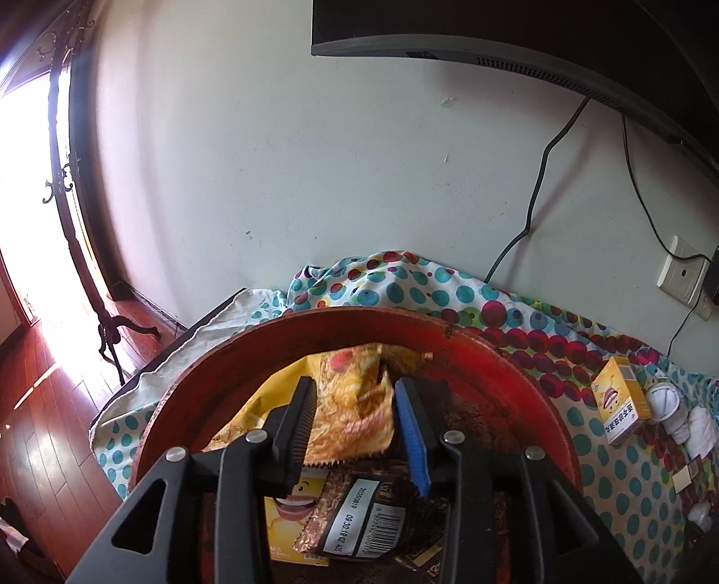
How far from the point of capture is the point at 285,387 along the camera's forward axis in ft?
0.597

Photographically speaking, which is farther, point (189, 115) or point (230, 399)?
point (189, 115)

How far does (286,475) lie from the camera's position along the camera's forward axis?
66mm

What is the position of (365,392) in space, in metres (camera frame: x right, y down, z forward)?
(0.006, 0.049, 0.160)

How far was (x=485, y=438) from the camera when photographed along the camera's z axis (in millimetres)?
198

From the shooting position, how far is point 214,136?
0.443 metres

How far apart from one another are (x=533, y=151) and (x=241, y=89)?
49.2 cm

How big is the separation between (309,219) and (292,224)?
0.041 m

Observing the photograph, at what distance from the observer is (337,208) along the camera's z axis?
41.7cm

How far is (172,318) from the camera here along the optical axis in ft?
3.574

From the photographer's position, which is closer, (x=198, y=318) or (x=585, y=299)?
(x=585, y=299)

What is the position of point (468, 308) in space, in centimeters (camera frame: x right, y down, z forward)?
(14.5, -0.2, 33.1)

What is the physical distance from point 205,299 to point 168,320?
575mm

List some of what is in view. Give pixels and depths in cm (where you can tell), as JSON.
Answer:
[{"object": "yellow box", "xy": [622, 399]}, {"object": "round red tray", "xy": [494, 359], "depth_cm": 22.7}]

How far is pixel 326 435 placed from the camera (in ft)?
0.486

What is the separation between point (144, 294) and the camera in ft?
3.915

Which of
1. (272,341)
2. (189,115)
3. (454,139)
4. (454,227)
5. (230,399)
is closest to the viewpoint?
(230,399)

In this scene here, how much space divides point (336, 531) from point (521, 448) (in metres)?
0.173
